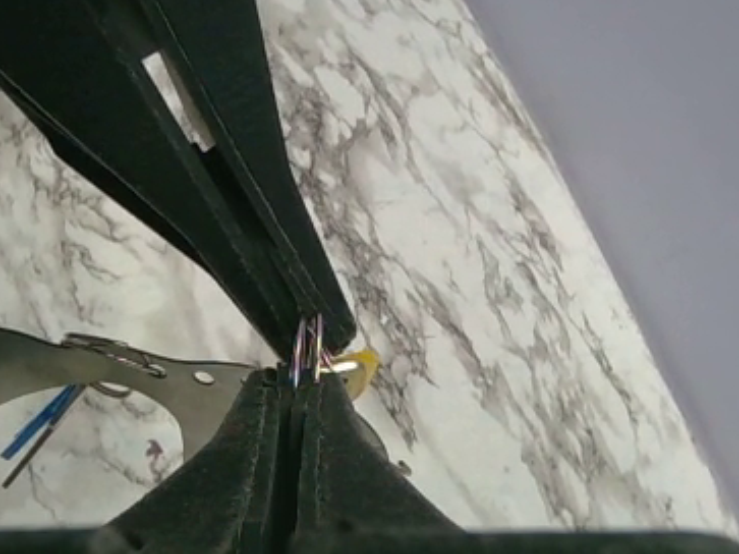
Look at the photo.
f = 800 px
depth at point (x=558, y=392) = 61.5 cm
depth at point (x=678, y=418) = 70.2 cm
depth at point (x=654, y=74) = 72.6 cm
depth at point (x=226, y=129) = 13.1 cm
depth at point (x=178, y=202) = 13.2 cm
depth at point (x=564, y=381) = 62.8 cm
